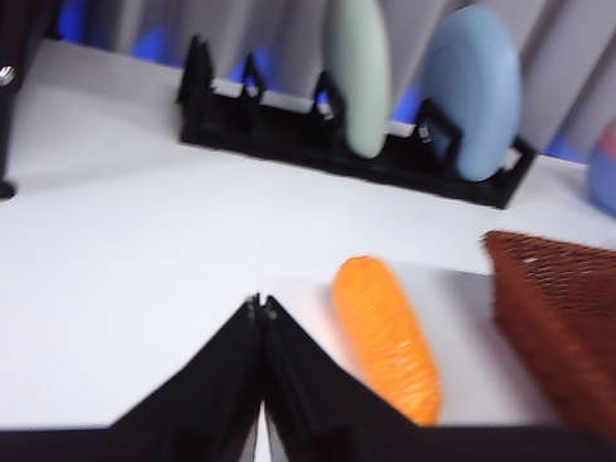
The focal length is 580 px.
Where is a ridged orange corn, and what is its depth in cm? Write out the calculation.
Pixel: (374, 312)
Endpoints: (358, 356), (420, 327)
Size in pixels = sqrt((420 - 358)^2 + (356 - 327)^2) = 68 px
Physical size: about 4.3 cm
Distance from the camera = focal length * physical size / size in pixels = 580 * 4.3 / 68 = 36.7 cm
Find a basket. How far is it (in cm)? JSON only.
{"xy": [575, 305], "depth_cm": 50.2}
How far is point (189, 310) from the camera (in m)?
0.39
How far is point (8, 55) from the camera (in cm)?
36.6
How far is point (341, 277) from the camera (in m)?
0.41
